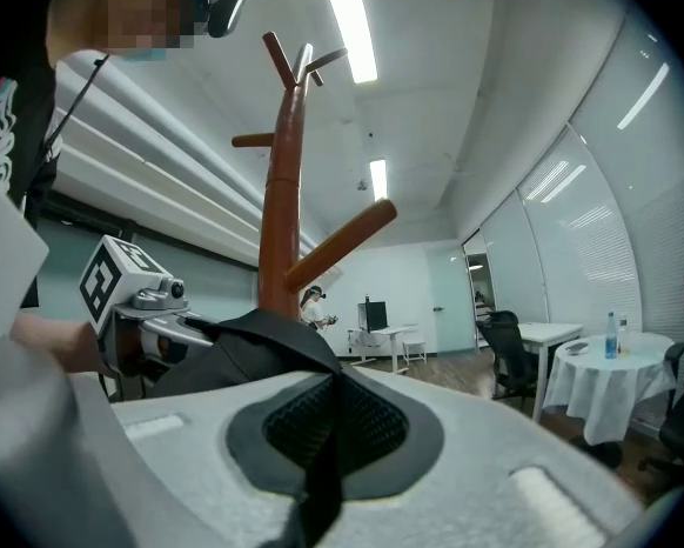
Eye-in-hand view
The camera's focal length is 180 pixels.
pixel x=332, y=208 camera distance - 385 cm
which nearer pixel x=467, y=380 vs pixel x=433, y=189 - pixel x=467, y=380
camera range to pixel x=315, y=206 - 369 cm
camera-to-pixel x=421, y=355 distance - 349 cm
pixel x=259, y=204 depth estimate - 139 cm
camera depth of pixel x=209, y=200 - 131 cm
